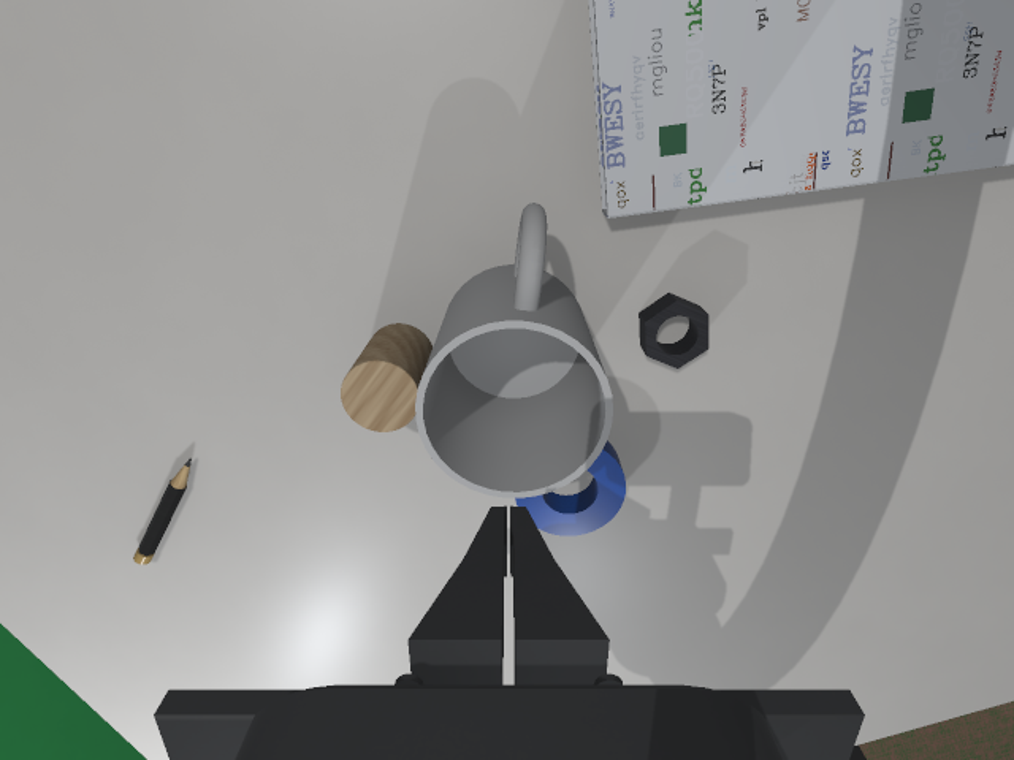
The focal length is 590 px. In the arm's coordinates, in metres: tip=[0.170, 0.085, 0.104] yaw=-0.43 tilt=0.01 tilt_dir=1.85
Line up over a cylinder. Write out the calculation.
Cylinder: at (387, 379)
Where the gripper would land: (511, 333)
Offset right in the image: about -0.056 m
Offset up in the image: about -0.005 m
Image right, in the arm's axes = (cos(yaw), sin(yaw)) = (cos(-0.43), sin(-0.43)) = (0.909, -0.417)
Image up, in the arm's axes = (-sin(yaw), cos(yaw)) = (0.417, 0.909)
Move = offset right * image right + offset up * image up = -0.056 * (0.909, -0.417) + (-0.005) * (0.417, 0.909) = (-0.053, 0.019) m
Target = tip + move = (0.170, 0.085) + (-0.053, 0.019) = (0.117, 0.104) m
Length of the move = sqrt((-0.053)^2 + 0.019^2) = 0.056 m
Lined up before moving (within 0.02 m)? 0.056 >= 0.02, so no
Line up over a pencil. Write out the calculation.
Pencil: at (162, 515)
Where the gripper would land: (511, 333)
Offset right in the image: about -0.210 m
Offset up in the image: about -0.115 m
Image right, in the arm's axes = (cos(yaw), sin(yaw)) = (cos(-0.43), sin(-0.43)) = (0.909, -0.417)
Image up, in the arm's axes = (-sin(yaw), cos(yaw)) = (0.417, 0.909)
Move = offset right * image right + offset up * image up = -0.210 * (0.909, -0.417) + (-0.115) * (0.417, 0.909) = (-0.239, -0.017) m
Target = tip + move = (0.170, 0.085) + (-0.239, -0.017) = (-0.069, 0.068) m
Length of the move = sqrt((-0.239)^2 + (-0.017)^2) = 0.240 m
Lined up before moving (within 0.02 m)? 0.240 >= 0.02, so no
